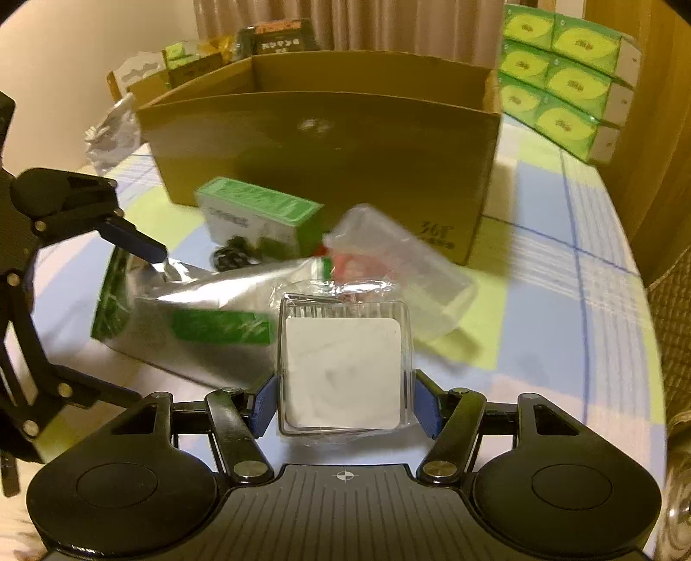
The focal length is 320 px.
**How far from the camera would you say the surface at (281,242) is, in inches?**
8.9 inches

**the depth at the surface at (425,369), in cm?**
19.5 centimetres

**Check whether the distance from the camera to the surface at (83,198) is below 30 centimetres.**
yes

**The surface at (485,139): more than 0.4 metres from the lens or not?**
no

